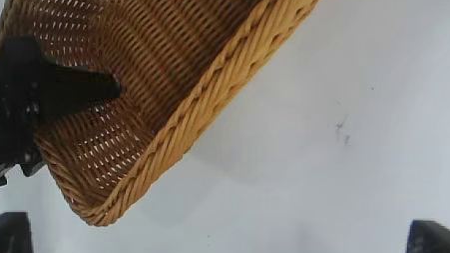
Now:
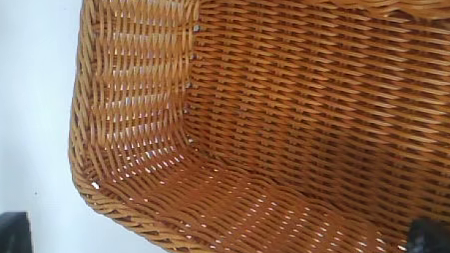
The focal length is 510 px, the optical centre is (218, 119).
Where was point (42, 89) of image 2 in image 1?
hidden
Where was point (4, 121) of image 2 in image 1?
hidden
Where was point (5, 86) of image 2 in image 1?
hidden
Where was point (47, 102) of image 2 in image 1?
hidden
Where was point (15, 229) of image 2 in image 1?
on the gripper
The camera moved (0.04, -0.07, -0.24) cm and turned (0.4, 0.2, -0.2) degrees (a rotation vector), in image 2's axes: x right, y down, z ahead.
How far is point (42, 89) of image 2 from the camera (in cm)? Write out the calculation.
Match in image 1: hidden, so can't triangulate
Depth by eye ≈ 49.0 cm
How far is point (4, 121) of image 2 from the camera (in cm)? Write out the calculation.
Match in image 1: hidden, so can't triangulate
Depth by eye ≈ 53.2 cm
